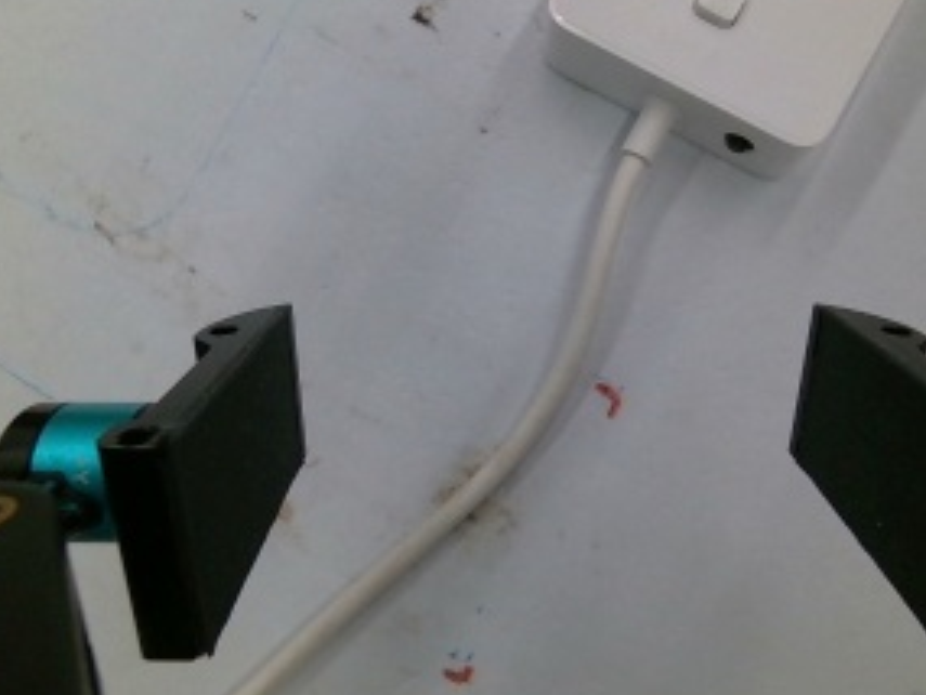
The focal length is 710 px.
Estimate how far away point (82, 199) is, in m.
0.237
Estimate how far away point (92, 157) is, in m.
0.237
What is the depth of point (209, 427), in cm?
7.9
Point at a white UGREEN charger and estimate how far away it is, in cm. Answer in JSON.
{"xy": [739, 34], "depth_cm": 19.3}
